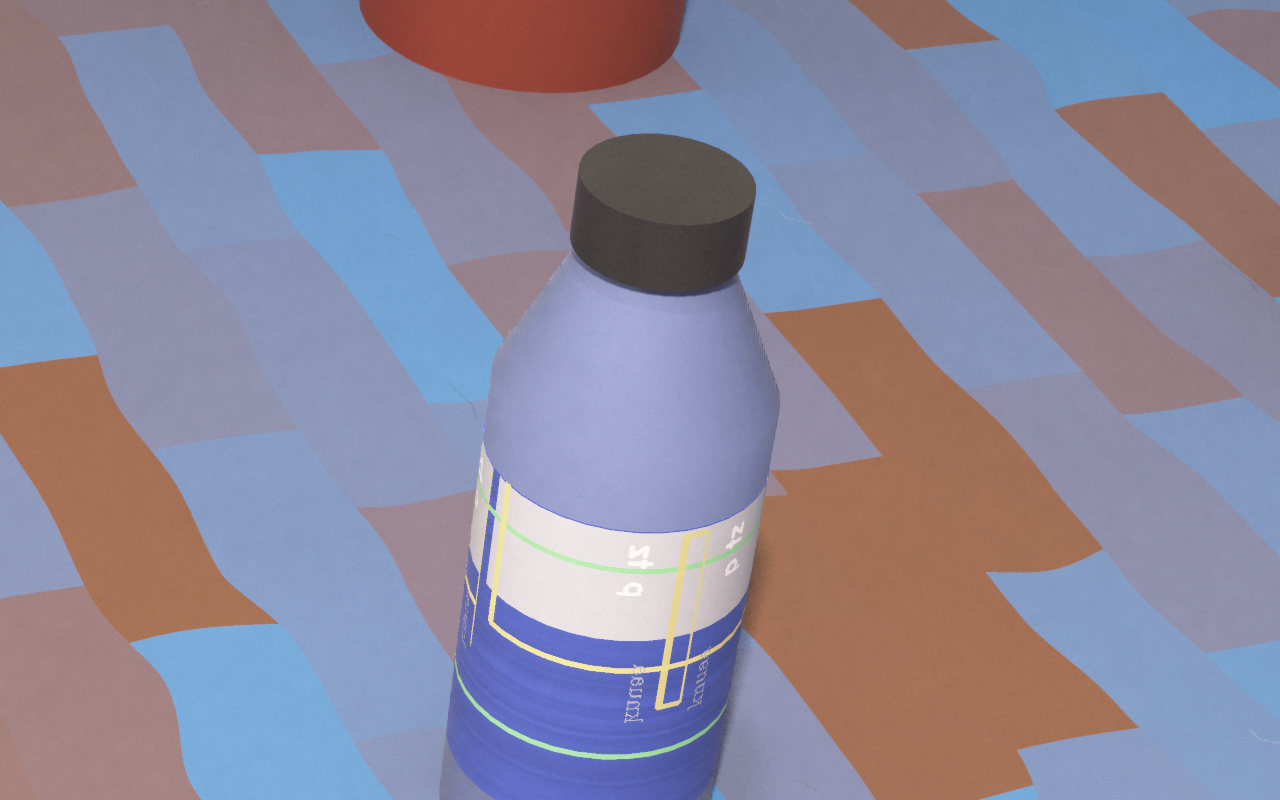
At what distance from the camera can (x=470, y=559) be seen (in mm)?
657

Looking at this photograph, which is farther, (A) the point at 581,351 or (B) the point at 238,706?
(B) the point at 238,706

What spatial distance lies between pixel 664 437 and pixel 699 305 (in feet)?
0.07

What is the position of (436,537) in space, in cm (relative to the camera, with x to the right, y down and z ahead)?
(-4.2, 2.8, 75.7)

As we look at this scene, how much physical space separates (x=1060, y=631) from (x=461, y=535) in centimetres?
12.4

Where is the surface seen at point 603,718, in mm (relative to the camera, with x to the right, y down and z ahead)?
(-6, 56, 650)

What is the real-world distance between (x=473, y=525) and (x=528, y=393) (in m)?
0.04

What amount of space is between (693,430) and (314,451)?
0.571 feet

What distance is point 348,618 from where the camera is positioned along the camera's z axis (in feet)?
2.40

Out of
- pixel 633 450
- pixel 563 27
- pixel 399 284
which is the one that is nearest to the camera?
pixel 633 450

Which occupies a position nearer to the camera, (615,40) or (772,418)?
(772,418)

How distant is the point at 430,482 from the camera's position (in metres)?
0.77

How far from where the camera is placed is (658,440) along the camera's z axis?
0.62 metres

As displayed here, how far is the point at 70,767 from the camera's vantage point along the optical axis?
682mm

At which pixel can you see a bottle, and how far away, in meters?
[618, 496], 0.624 meters

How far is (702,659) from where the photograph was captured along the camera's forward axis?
65.1 centimetres

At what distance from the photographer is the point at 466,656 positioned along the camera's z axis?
2.174 feet

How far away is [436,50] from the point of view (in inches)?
36.14
